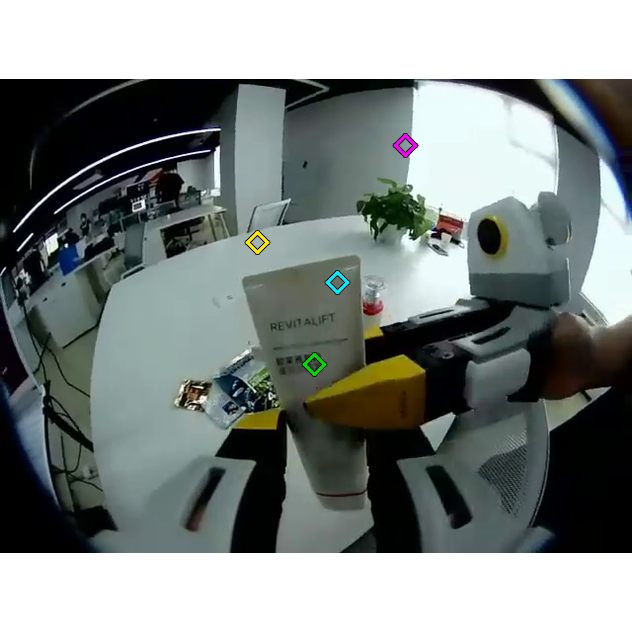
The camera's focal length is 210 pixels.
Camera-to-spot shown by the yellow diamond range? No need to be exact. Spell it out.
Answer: Nine hundred forty-six millimetres.
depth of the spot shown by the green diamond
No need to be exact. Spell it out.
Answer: Ninety millimetres.
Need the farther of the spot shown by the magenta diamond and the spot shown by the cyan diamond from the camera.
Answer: The spot shown by the magenta diamond.
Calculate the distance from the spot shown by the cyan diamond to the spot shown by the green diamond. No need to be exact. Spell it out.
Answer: Thirty-seven millimetres.
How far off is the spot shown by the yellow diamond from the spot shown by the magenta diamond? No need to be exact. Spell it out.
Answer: Two thousand two hundred eighty-two millimetres.
